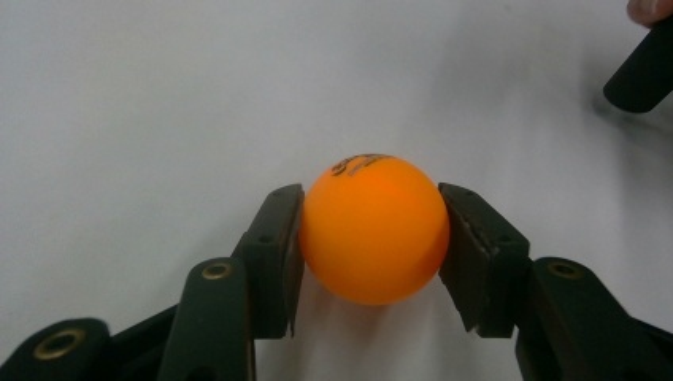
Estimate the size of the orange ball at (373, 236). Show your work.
Physical size ≈ 3.6 cm
Opposite edges: (373, 154), (373, 304)
Size in pixels = 304 - 154 = 150 px
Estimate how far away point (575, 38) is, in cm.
23.6
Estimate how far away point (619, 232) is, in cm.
15.2
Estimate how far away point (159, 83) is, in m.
0.151
